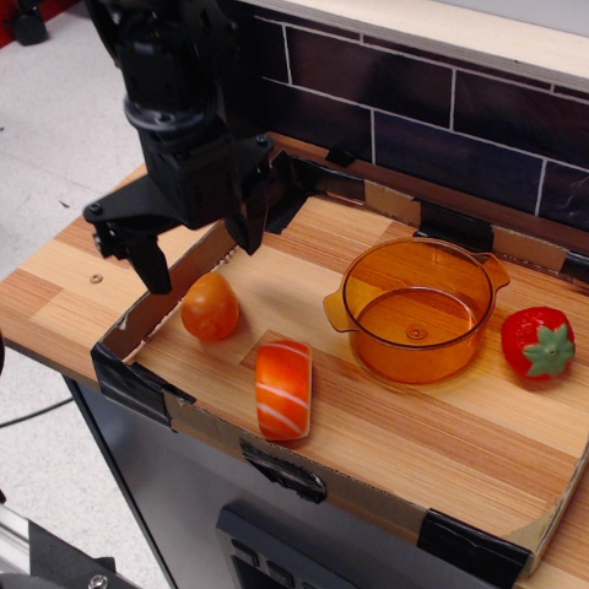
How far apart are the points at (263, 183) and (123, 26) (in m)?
0.107
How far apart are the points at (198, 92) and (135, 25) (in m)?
0.037
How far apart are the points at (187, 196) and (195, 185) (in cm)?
0.7
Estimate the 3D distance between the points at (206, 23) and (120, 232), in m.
0.112
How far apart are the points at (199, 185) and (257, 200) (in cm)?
6.3
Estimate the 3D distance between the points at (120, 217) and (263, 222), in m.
0.082
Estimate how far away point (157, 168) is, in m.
0.352
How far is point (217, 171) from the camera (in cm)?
33.7
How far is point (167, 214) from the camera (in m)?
0.355
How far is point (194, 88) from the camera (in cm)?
33.0
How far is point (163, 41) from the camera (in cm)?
30.9
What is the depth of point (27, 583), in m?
0.257
